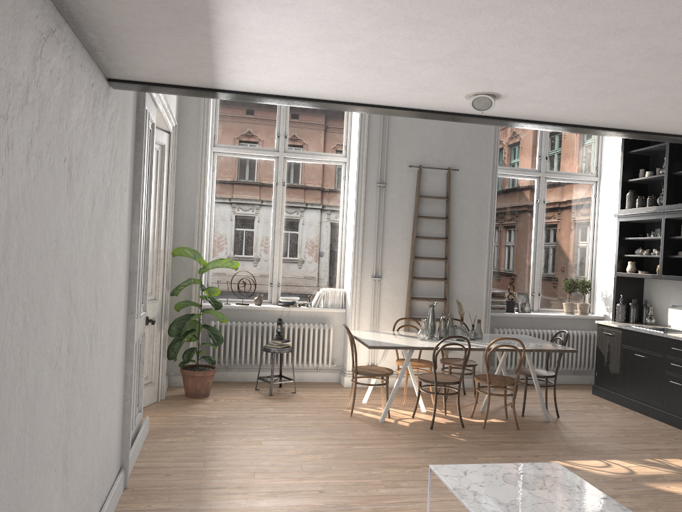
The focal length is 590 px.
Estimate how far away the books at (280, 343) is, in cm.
693.4
